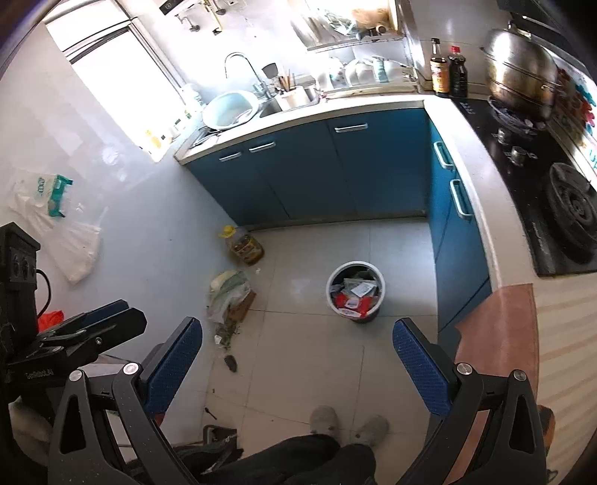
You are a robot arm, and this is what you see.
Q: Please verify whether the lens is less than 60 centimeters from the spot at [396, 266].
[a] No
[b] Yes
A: [a] No
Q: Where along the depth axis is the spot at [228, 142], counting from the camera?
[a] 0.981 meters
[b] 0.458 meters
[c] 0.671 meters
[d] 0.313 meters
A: [a] 0.981 meters
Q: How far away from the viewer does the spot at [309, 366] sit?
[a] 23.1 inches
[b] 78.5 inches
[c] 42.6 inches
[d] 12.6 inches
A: [c] 42.6 inches
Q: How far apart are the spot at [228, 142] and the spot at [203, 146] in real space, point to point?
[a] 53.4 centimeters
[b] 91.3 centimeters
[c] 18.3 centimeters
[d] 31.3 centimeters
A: [c] 18.3 centimeters
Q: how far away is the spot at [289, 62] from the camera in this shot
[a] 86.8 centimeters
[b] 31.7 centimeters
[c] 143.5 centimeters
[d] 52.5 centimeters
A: [a] 86.8 centimeters
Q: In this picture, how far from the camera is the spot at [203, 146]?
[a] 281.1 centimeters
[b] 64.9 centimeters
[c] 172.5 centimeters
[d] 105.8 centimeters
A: [d] 105.8 centimeters
